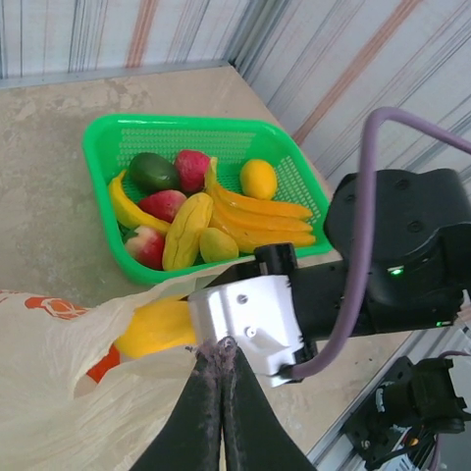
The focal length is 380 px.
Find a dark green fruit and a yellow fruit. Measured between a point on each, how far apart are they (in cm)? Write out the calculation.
Dark green fruit: at (152, 172), depth ≈ 57.1 cm
Yellow fruit: at (217, 247), depth ≈ 52.1 cm
Gap across the image ≈ 14.6 cm
Depth gap = 57.1 - 52.1 = 5.0 cm
Total distance = √(gap across the image² + depth gap²) = √(14.6² + 5.0²) = 15.4 cm
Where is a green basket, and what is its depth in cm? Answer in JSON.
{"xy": [115, 137], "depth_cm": 55.0}
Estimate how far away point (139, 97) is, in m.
0.732
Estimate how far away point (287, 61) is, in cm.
87.5
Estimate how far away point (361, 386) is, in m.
0.597
